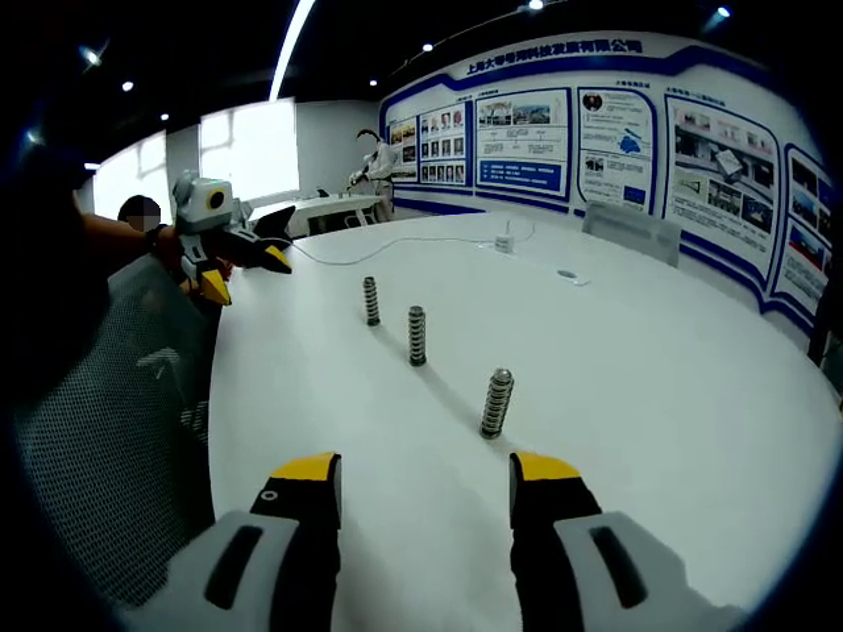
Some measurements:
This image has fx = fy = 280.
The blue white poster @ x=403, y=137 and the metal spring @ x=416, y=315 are 4.433 m apart.
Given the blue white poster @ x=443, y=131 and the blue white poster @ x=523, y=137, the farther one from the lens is the blue white poster @ x=443, y=131.
